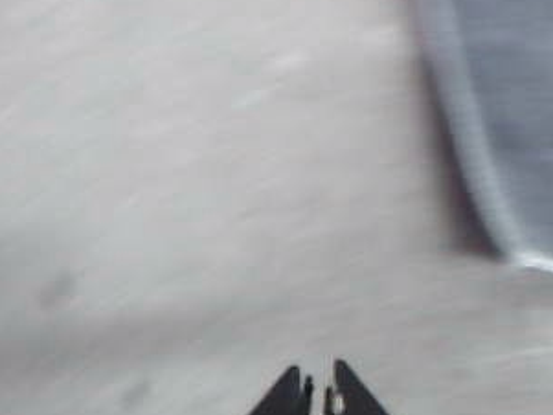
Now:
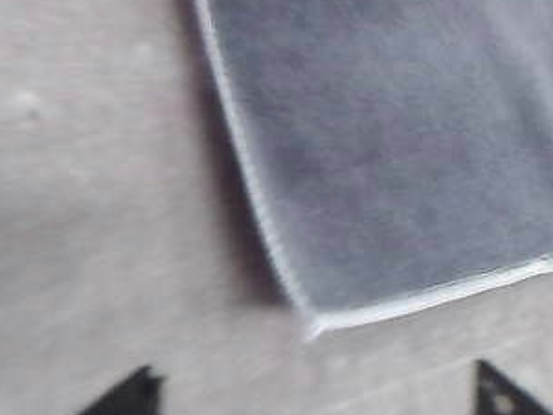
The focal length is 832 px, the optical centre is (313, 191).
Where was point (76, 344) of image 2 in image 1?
[320, 257]
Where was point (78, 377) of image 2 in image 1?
[320, 284]
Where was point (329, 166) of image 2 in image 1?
[534, 142]
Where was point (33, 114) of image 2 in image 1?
[295, 75]
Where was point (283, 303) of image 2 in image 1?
[490, 253]
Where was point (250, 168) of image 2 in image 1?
[465, 135]
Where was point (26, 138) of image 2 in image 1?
[289, 93]
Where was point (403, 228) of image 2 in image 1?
out of view
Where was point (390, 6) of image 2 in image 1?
out of view
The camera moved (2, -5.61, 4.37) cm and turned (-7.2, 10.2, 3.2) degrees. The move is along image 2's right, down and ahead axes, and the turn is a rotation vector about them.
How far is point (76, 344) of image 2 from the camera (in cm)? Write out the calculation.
Same point in image 1: (320, 257)
Lens distortion: small
Without the rotation = (320, 257) rotated by (7.2, -10.2, -3.2) degrees = (171, 156)
Shift in y = 156 - 344 = -188 px
Pixels from centre = 156 - 191 = -35 px
Depth = (focal length × move down - pixels from centre × move ahead) / shift = (832 × (-5.61) - (-35) × 4.37) / (-188) = (-4667.52 - (-152.95)) / (-188) = -4514.57 / (-188) = 24.0 cm
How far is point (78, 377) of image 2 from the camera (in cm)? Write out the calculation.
Same point in image 1: (320, 284)
Lens distortion: small
Without the rotation = (320, 284) rotated by (7.2, -10.2, -3.2) degrees = (173, 183)
Shift in y = 183 - 377 = -194 px
Pixels from centre = 183 - 191 = -8 px
Depth = (focal length × move down - pixels from centre × move ahead) / shift = (832 × (-5.61) - (-8) × 4.37) / (-194) = (-4667.52 - (-34.96)) / (-194) = -4632.56 / (-194) = 23.9 cm
